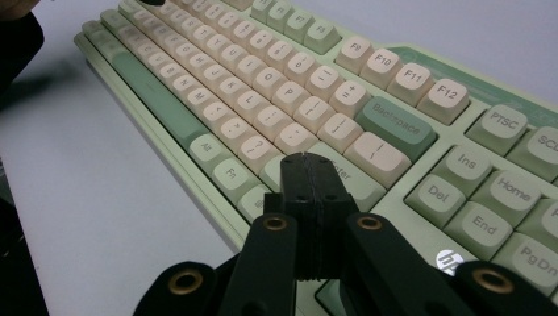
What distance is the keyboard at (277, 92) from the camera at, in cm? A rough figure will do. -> 17 cm.
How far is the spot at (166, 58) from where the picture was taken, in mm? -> 204 mm.
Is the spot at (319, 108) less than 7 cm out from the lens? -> No.
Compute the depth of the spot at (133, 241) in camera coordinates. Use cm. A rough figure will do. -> 16 cm.
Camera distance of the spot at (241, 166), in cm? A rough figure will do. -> 15 cm.
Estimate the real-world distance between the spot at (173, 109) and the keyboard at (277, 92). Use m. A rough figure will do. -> 0.07 m.
